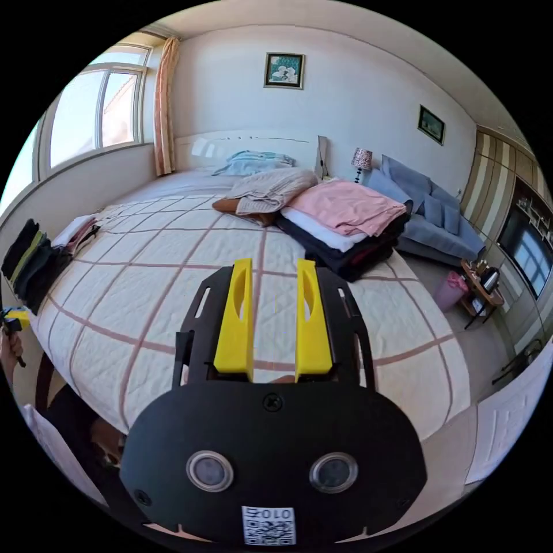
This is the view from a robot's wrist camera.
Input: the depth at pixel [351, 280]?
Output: 36.8 centimeters.
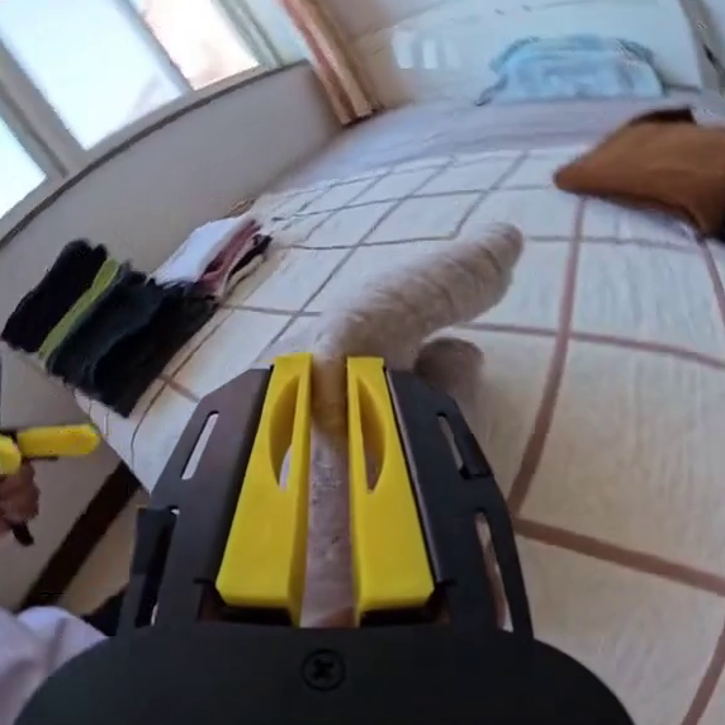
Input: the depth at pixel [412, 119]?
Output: 153.6 centimeters.
